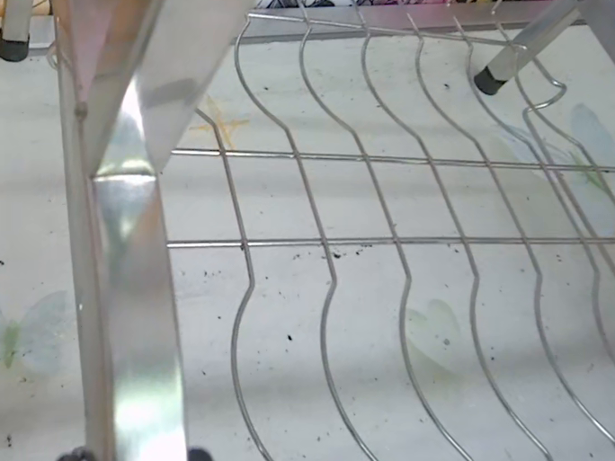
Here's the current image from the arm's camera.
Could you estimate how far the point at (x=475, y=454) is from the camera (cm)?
Depth: 29.8 cm.

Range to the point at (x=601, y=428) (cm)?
Close to 33.8 cm.

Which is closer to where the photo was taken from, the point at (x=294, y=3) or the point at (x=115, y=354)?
The point at (x=115, y=354) is nearer.

